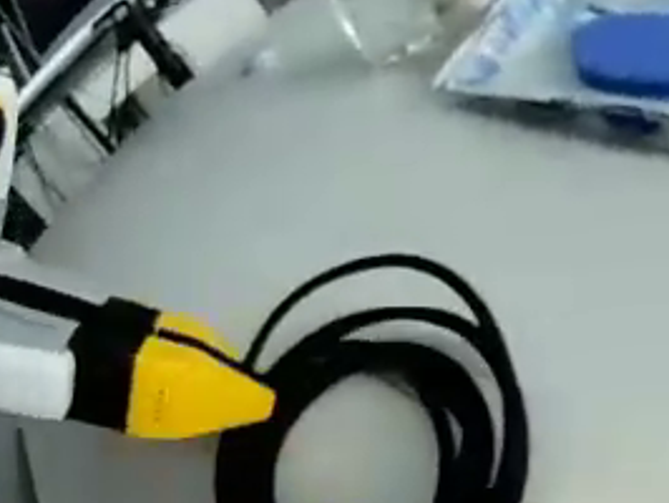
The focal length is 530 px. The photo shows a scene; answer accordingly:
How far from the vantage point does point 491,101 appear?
0.254 m

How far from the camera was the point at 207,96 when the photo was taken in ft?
1.816

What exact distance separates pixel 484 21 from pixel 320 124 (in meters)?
0.122

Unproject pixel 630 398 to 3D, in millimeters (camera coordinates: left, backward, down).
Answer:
(-77, -121, 39)

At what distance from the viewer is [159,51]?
28.24 inches

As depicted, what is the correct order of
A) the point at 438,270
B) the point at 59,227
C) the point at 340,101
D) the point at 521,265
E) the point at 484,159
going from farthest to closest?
the point at 59,227 > the point at 340,101 > the point at 484,159 > the point at 521,265 > the point at 438,270

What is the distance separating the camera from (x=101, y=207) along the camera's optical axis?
49.8cm

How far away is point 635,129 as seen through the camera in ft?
0.596

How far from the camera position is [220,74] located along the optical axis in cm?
60.7

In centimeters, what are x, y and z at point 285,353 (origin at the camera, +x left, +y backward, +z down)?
(1.8, -19.2, 3.7)

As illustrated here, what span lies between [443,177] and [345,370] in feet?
0.327

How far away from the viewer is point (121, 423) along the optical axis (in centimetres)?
14.4

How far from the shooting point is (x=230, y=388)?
0.159 metres

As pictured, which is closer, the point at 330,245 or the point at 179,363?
the point at 179,363

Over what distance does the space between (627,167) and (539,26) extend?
0.128 m

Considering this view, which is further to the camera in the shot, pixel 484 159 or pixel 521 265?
pixel 484 159

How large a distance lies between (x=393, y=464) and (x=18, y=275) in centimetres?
15.2

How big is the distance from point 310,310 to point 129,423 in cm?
9.2

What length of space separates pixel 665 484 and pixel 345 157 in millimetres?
228

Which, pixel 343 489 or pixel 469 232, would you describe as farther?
pixel 469 232

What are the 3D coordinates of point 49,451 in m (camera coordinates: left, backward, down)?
(0.172, -0.263, 0.110)

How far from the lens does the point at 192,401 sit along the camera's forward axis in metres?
0.152

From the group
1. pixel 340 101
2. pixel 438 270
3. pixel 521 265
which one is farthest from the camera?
pixel 340 101
